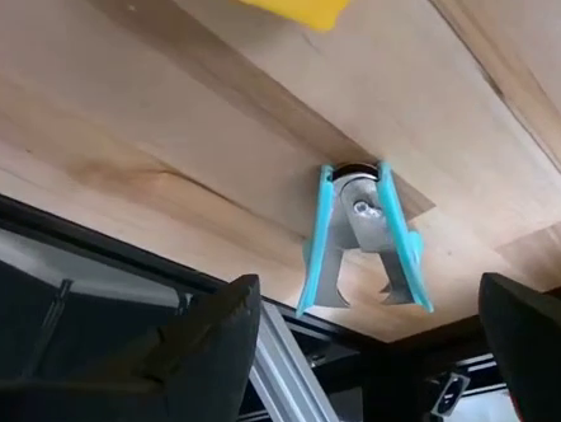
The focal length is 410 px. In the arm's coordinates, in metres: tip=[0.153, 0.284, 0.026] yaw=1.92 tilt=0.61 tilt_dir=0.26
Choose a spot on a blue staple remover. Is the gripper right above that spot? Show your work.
Blue staple remover: pixel (359, 212)
Going straight down, the gripper lands at: (377, 222)
Gap right in the picture ≈ -0.005 m
Gap up in the picture ≈ 0.003 m
Picture right, in the arm's axes = (cos(yaw), sin(yaw)) = (cos(1.92), sin(1.92)) = (-0.342, 0.940)
Picture up, in the arm's axes = (-sin(yaw), cos(yaw)) = (-0.940, -0.342)
Move = gap right × picture right + gap up × picture up = -0.005 × (-0.342, 0.940) + 0.003 × (-0.940, -0.342) = (-0.001, -0.006) m
New position = tip + move = (0.153, 0.284) + (-0.001, -0.006) = (0.152, 0.278) m
Distance to move = √((-0.001)² + (-0.006)²) = 0.006 m
Lined up (within 0.02 m)? 0.006 < 0.02, so yes
